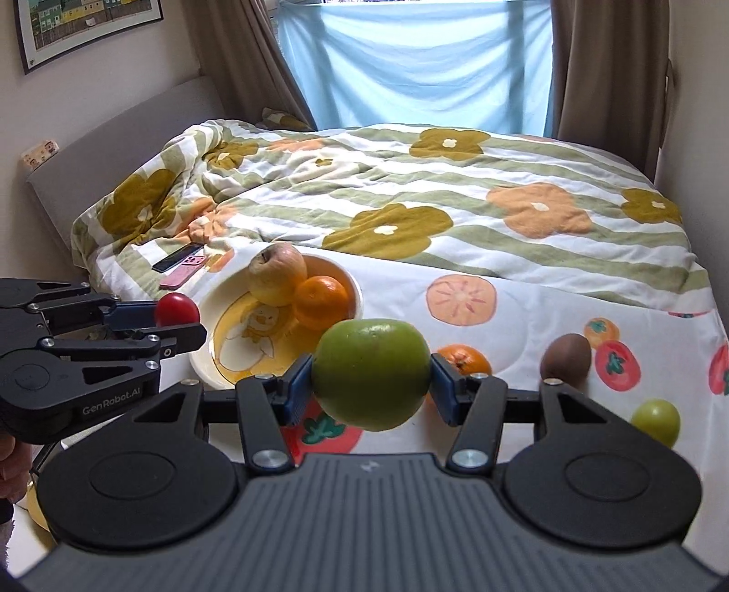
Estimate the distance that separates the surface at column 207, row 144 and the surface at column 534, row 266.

44.7 inches.

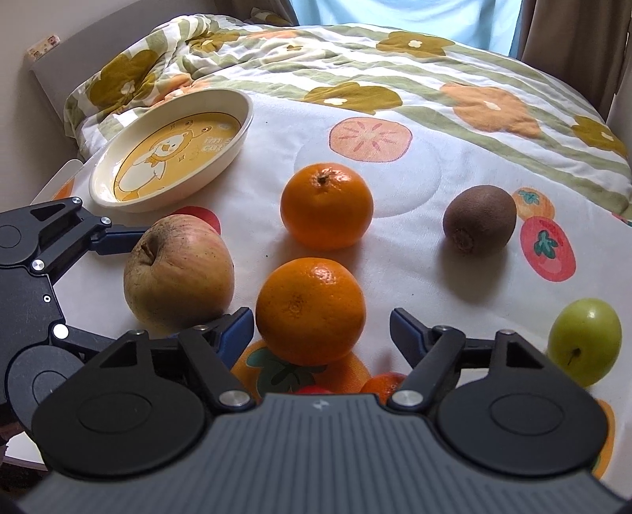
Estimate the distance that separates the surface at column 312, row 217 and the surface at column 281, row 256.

1.6 inches.

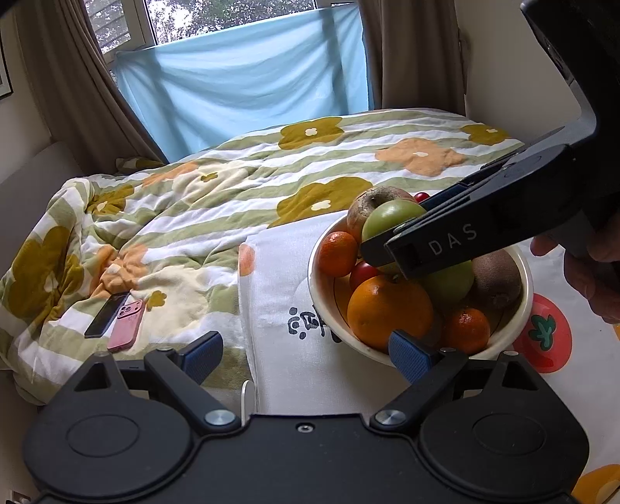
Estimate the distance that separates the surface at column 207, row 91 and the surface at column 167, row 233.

36.7 inches.

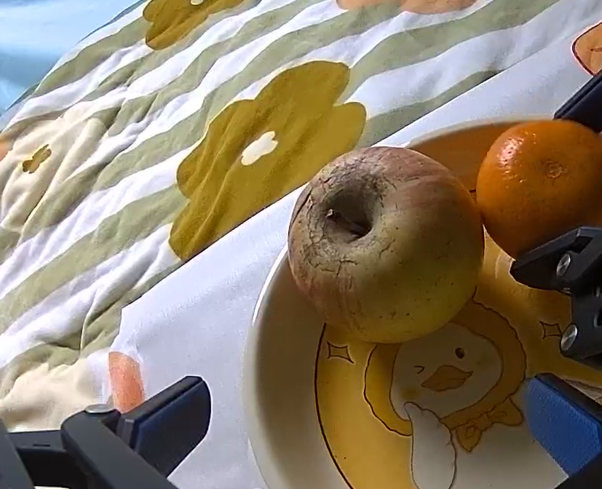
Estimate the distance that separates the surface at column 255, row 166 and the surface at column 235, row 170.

1.1 inches.

